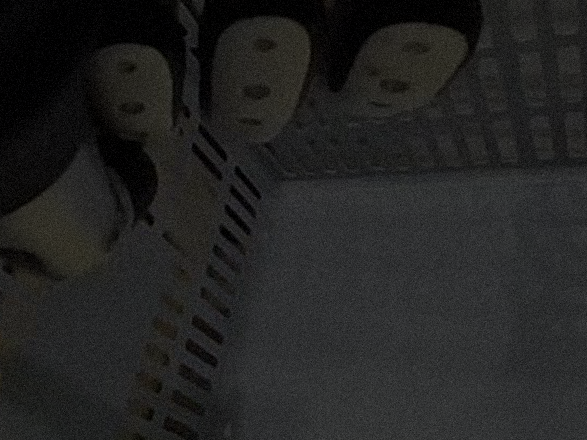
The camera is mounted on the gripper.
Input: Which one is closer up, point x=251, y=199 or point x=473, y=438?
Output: point x=473, y=438
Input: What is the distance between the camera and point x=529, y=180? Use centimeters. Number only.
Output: 35.2
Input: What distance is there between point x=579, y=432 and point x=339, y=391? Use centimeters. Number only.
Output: 9.5
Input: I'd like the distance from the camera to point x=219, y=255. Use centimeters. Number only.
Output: 34.9
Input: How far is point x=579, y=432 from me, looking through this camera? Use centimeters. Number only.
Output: 30.7
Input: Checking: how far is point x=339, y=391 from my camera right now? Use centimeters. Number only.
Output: 33.7
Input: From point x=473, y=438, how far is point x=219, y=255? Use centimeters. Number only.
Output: 13.7
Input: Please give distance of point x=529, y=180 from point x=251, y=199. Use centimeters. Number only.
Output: 13.6
